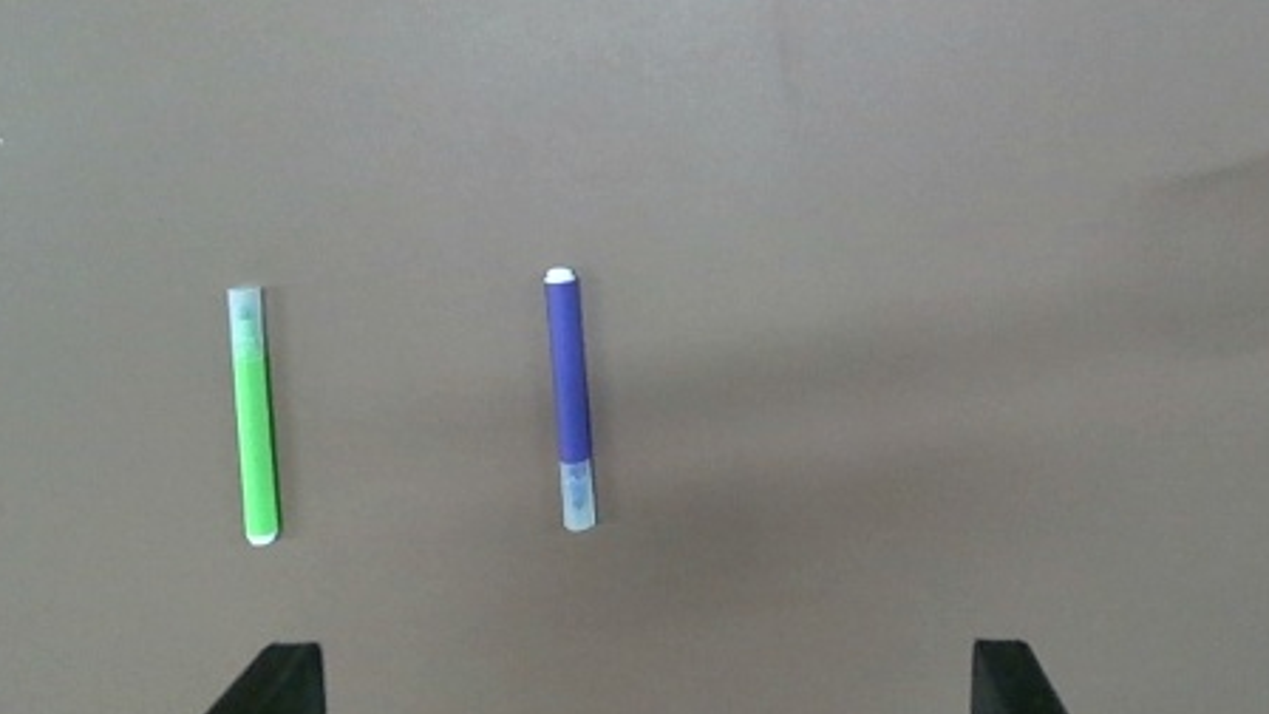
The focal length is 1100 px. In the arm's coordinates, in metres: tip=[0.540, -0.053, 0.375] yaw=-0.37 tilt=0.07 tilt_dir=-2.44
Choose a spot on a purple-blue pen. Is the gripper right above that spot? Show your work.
Purple-blue pen: pixel (562, 284)
Going straight down, the gripper lands at: (723, 265)
Offset right in the picture ≈ -0.079 m
Offset up in the picture ≈ -0.007 m
Picture right, in the arm's axes = (cos(yaw), sin(yaw)) = (cos(-0.37), sin(-0.37)) = (0.932, -0.362)
Picture up, in the arm's axes = (-sin(yaw), cos(yaw)) = (0.362, 0.932)
Move = offset right × picture right + offset up × picture up = -0.079 × (0.932, -0.362) + (-0.007) × (0.362, 0.932) = (-0.076, 0.022) m
New position = tip + move = (0.540, -0.053) + (-0.076, 0.022) = (0.464, -0.031) m
Length of the move = √((-0.076)² + 0.022²) = 0.079 m
Lined up (within 0.02 m)? 0.079 ≥ 0.02, so no
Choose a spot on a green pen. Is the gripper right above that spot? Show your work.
Green pen: pixel (242, 298)
Going straight down, the gripper lands at: (723, 265)
Offset right in the picture ≈ -0.242 m
Offset up in the picture ≈ -0.012 m
Picture right, in the arm's axes = (cos(yaw), sin(yaw)) = (cos(-0.37), sin(-0.37)) = (0.932, -0.362)
Picture up, in the arm's axes = (-sin(yaw), cos(yaw)) = (0.362, 0.932)
Move = offset right × picture right + offset up × picture up = -0.242 × (0.932, -0.362) + (-0.012) × (0.362, 0.932) = (-0.230, 0.076) m
New position = tip + move = (0.540, -0.053) + (-0.230, 0.076) = (0.310, 0.023) m
Length of the move = √((-0.230)² + 0.076²) = 0.242 m
Lined up (within 0.02 m)? 0.242 ≥ 0.02, so no
